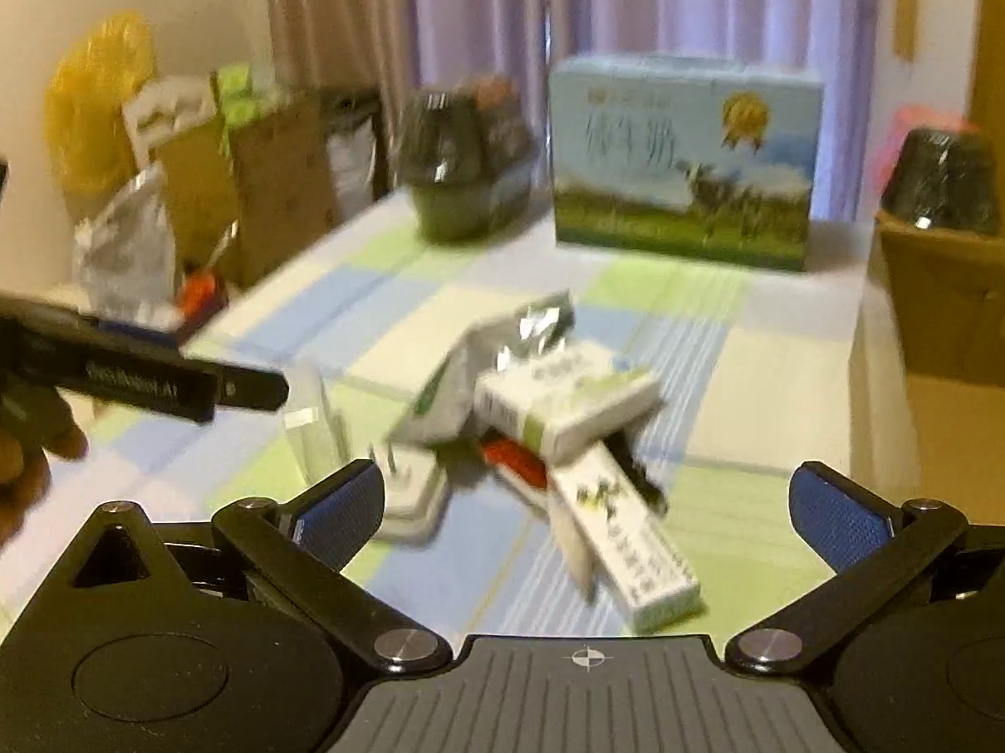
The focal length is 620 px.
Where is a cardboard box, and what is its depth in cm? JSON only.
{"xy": [688, 156], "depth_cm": 60.4}
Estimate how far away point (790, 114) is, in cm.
54.8
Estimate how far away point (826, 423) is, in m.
0.437
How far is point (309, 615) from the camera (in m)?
0.061
